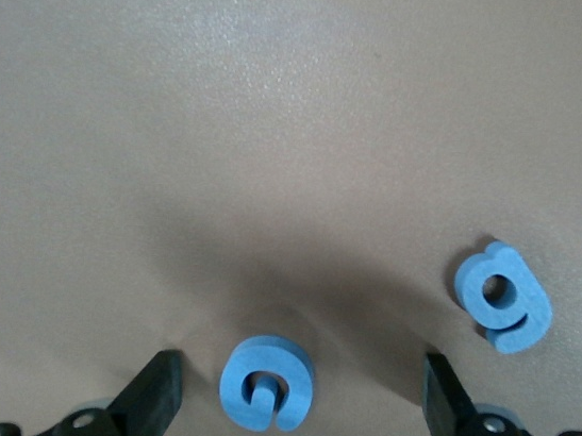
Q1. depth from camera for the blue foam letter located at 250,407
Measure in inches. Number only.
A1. 5.5

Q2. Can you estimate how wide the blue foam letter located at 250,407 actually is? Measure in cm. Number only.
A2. 3.1

